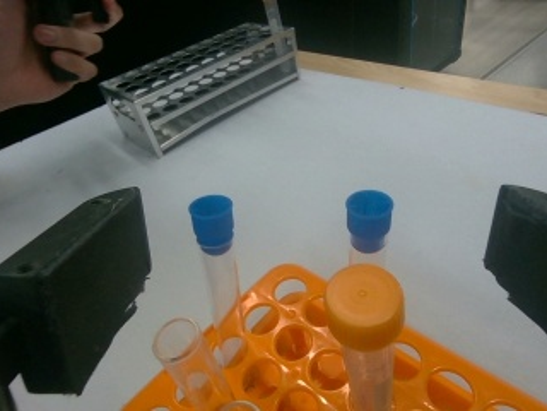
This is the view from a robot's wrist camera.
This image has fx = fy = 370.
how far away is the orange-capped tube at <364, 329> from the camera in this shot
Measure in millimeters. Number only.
90

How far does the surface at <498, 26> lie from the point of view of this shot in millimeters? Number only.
2432

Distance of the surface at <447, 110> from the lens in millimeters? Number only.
406

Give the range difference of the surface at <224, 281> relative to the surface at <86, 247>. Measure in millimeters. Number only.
84

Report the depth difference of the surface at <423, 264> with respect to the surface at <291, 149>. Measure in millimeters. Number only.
-148

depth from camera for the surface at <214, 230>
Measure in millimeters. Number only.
138

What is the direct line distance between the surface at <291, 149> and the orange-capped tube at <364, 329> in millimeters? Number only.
327

